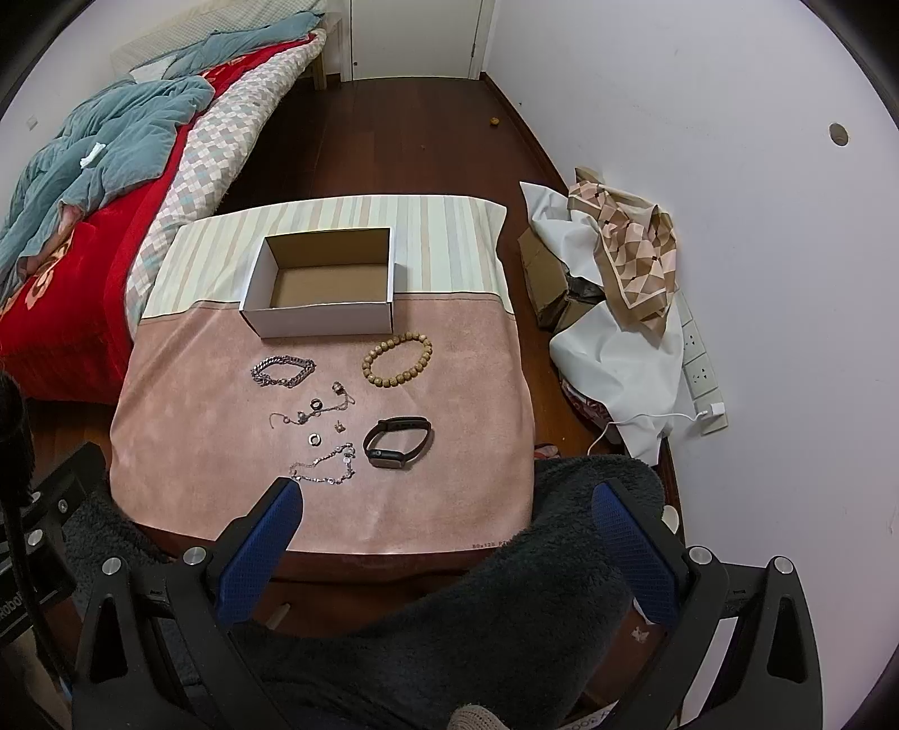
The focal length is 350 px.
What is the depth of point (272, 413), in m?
0.372
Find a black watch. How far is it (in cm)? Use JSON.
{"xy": [385, 460], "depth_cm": 35.9}
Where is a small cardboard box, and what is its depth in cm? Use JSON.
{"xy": [313, 282], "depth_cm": 43.9}
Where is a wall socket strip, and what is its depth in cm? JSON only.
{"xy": [697, 366], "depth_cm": 67.6}
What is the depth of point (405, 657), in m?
0.242
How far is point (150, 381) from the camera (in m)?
0.356
